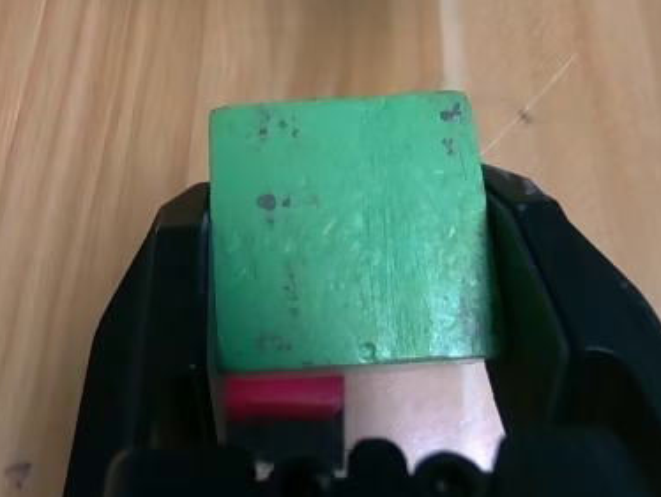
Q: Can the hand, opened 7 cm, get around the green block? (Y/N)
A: Y
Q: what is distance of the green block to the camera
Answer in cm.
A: 10.1 cm
